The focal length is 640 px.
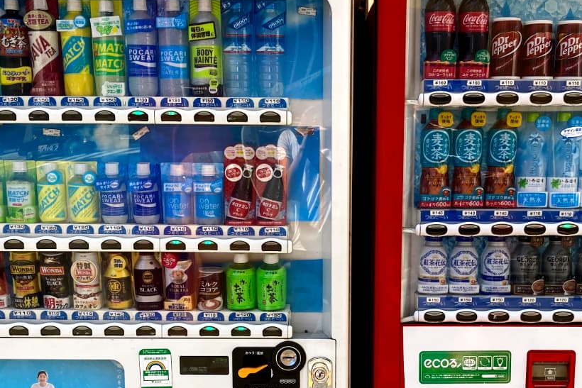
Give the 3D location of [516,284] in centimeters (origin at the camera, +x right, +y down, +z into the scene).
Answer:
(79, 32, 217)

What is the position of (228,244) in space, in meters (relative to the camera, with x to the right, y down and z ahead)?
(-0.19, 0.16, 2.01)

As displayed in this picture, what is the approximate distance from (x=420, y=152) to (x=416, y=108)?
0.15 meters

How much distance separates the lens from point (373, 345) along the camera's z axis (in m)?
2.10

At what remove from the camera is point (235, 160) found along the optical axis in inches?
85.5

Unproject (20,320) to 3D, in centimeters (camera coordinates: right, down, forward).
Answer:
(-90, 43, 217)

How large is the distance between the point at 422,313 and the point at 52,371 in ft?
4.13

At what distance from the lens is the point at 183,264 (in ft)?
7.15

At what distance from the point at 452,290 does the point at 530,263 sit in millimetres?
296

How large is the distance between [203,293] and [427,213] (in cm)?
80

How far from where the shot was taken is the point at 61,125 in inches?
90.4

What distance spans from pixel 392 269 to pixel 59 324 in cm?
109

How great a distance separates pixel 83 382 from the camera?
7.10 feet

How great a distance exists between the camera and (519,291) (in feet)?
7.08

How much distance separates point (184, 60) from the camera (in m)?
2.17

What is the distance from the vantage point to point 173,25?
2164 mm

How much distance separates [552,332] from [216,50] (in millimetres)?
1427

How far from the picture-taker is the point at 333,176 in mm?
1994
